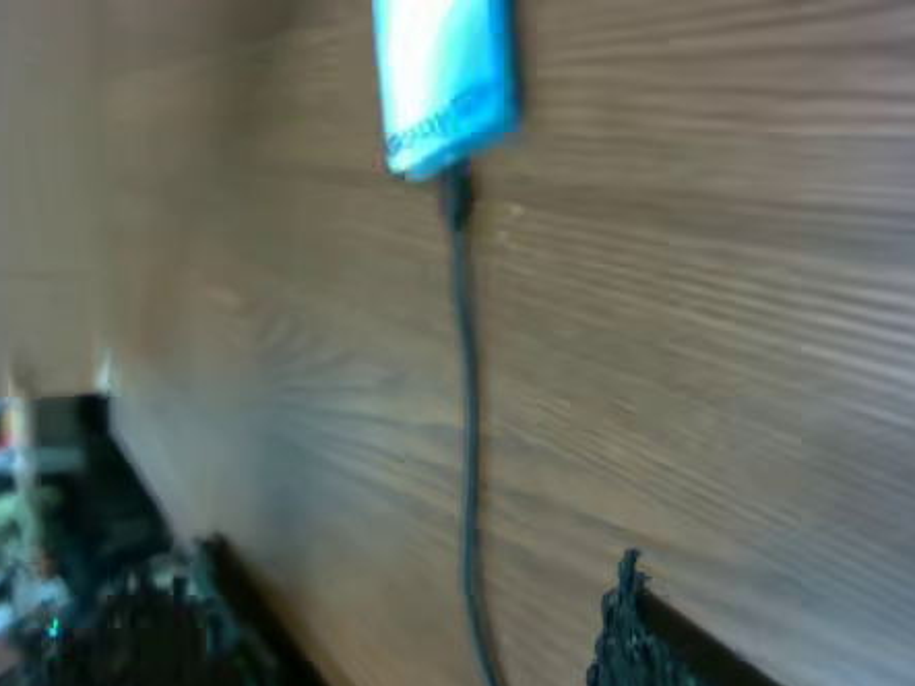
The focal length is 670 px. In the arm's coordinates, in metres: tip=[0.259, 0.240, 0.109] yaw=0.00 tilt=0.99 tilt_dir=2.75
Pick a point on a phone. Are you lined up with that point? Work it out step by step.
Phone: at (445, 81)
Going straight down, the gripper lands at: (799, 486)
Gap right in the image: about -0.127 m
Gap up in the image: about 0.125 m
Image right, in the arm's axes = (cos(yaw), sin(yaw)) = (cos(0.00), sin(0.00)) = (1.000, 0.000)
Image up, in the arm's axes = (-sin(yaw), cos(yaw)) = (0.000, 1.000)
Move = gap right * image right + gap up * image up = -0.127 * (1.000, 0.000) + 0.125 * (0.000, 1.000) = (-0.127, 0.125) m
New position = tip + move = (0.259, 0.240) + (-0.127, 0.125) = (0.132, 0.365) m
Length of the move = sqrt((-0.127)^2 + 0.125^2) = 0.178 m
Lined up (within 0.02 m)? 0.178 >= 0.02, so no
